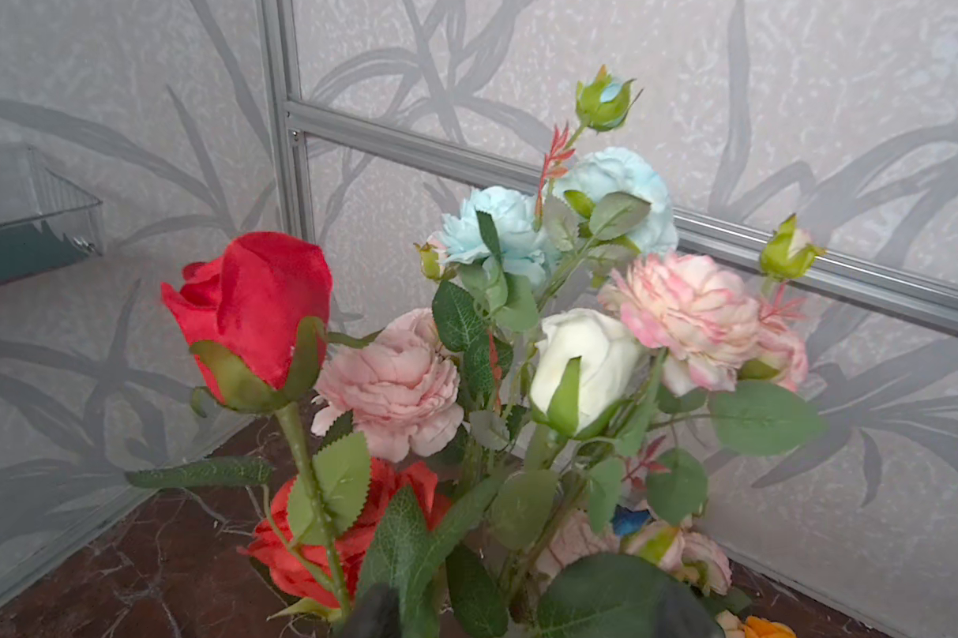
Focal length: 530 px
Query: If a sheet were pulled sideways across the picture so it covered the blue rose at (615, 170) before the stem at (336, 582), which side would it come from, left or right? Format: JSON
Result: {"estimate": "right"}
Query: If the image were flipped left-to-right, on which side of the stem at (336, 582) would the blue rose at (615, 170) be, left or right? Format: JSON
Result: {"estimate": "left"}
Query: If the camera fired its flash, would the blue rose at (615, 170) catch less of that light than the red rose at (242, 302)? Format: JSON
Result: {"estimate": "yes"}
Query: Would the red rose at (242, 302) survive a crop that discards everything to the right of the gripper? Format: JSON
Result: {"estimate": "yes"}
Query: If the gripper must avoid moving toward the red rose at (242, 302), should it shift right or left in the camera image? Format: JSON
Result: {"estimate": "right"}
